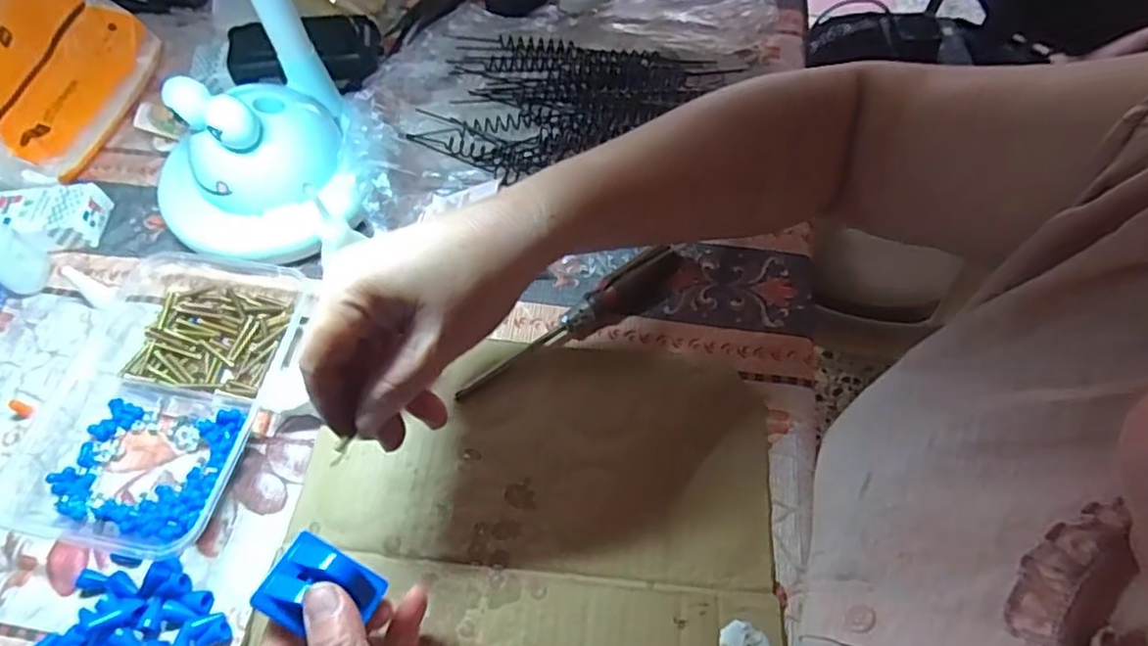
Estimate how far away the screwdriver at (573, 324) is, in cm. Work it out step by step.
Edges: (457, 401), (671, 246)
Physical size parallel to the image plane: about 15.6 cm
Apparent size = sqrt((671 - 457)^2 + (401 - 246)^2) = 264 px
Focal length: about 650 px
Depth = focal length * physical size / apparent size = 650 * 15.6 / 264 = 38.4 cm
